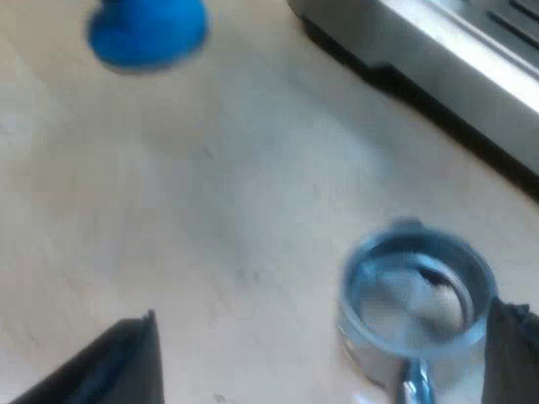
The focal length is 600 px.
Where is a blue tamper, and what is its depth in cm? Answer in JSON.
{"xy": [147, 27], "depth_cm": 23.8}
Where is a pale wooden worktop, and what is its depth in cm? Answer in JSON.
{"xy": [216, 202], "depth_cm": 29.1}
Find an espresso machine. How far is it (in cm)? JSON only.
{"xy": [489, 57], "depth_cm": 27.3}
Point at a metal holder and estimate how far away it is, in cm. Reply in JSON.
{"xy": [416, 295], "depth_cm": 26.6}
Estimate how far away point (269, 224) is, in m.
0.285
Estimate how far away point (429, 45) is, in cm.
28.6
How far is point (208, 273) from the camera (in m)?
0.270
